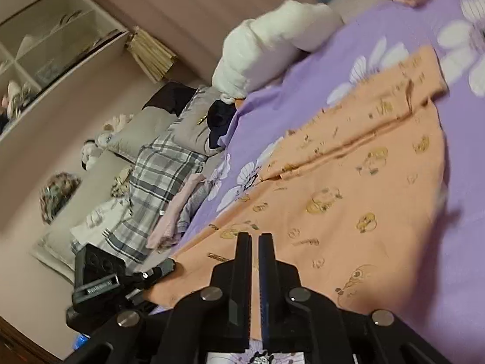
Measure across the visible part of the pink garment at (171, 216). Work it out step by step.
Actual size: about 29.0 cm
Edges: (155, 248), (194, 173)
Size in the image = sqrt((194 - 155)^2 + (248 - 173)^2) = 85 px
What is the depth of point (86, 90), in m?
1.60
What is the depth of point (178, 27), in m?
1.64
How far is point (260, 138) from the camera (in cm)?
79.3
